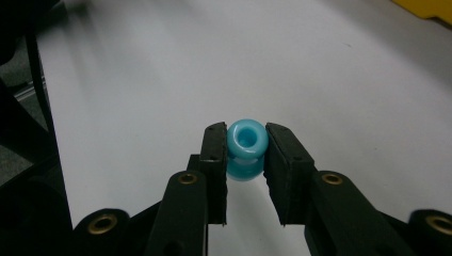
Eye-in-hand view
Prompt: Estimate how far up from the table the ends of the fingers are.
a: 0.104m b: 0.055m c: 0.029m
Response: b: 0.055m

